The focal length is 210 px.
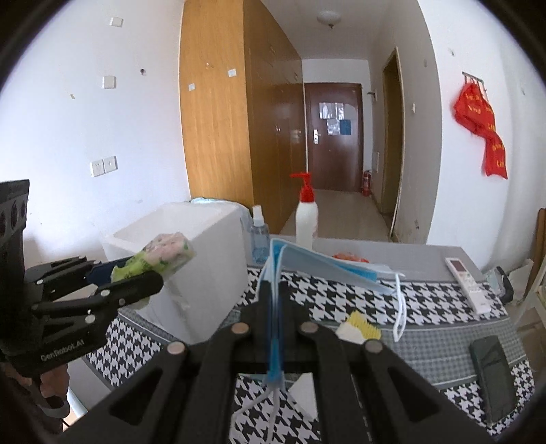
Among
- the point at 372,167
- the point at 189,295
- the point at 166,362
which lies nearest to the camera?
the point at 166,362

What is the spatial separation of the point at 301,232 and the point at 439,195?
3.872ft

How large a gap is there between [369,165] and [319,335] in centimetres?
388.6

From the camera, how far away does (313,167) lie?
3.673 m

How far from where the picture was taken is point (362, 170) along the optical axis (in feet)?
11.234

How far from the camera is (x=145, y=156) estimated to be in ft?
3.731

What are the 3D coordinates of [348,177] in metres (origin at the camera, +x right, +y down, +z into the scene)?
(1.377, -1.000, 3.562)

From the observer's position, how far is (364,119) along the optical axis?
301.0cm

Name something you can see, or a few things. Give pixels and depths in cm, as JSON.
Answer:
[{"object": "table", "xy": [444, 297], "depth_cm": 29.3}]

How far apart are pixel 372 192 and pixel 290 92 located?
2108mm

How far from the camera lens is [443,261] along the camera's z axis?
0.395 m

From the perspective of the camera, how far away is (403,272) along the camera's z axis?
1.265ft

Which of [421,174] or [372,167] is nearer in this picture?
[421,174]

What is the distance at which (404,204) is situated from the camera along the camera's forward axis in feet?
5.364

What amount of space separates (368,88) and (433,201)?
2.908m

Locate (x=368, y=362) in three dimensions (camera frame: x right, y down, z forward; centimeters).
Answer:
(3.3, 4.6, 5.7)

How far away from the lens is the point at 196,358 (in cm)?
6.5

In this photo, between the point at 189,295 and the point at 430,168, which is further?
the point at 430,168
